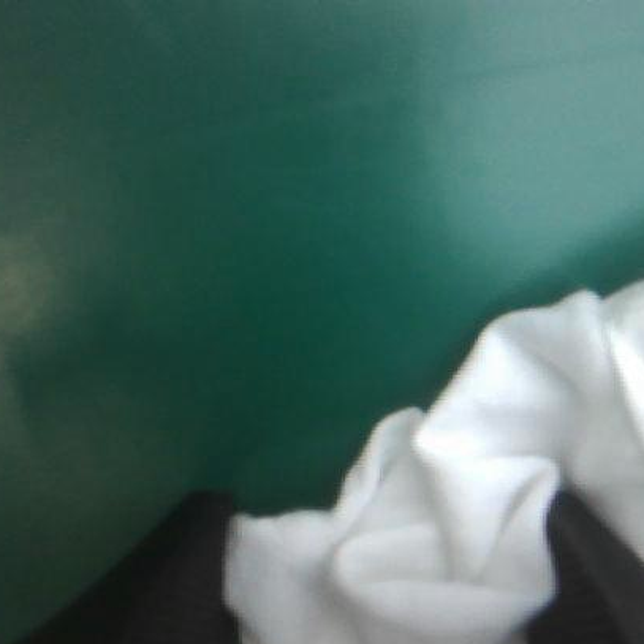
**Question:** Can you tell how far the shirt @ (424, 553) is from the camera?
[A] 33 mm
[B] 62 mm
[C] 116 mm
**Answer:** [C] 116 mm

**Question:** How far does the shirt @ (424, 553) sit to either side of the jaws? (in millimeters)
**Answer:** 5 mm right

